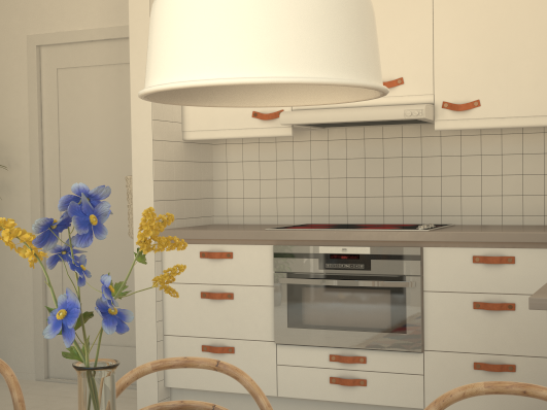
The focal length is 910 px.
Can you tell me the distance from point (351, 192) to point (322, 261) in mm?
648

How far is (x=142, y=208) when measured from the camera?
14.3ft

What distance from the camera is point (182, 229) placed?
4.39 meters

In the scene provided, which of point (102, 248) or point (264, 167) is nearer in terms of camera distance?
point (264, 167)

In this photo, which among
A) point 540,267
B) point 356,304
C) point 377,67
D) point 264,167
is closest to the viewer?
point 377,67

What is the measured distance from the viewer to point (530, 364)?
3709 millimetres

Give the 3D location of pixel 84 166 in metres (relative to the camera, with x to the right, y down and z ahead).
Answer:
(-1.09, -0.22, 5.27)

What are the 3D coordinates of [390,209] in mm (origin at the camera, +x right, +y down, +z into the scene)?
(580, 23, 4506)

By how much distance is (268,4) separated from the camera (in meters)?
0.74

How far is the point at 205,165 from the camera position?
4.81 meters

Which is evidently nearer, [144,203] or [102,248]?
[144,203]

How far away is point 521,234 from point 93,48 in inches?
108

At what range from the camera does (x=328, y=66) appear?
751mm

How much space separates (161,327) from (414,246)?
131 cm

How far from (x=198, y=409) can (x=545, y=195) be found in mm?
2965

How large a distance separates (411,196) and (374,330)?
0.81m

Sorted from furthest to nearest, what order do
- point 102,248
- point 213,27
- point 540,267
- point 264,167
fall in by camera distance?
point 102,248 → point 264,167 → point 540,267 → point 213,27

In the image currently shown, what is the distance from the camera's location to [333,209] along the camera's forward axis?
15.2 ft

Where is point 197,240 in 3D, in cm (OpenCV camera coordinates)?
(-36, 17, 433)

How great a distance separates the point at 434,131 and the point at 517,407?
138 cm

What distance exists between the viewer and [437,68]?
4055 mm

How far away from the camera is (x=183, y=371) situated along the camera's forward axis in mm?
4364

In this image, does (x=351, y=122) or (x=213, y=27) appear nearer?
(x=213, y=27)
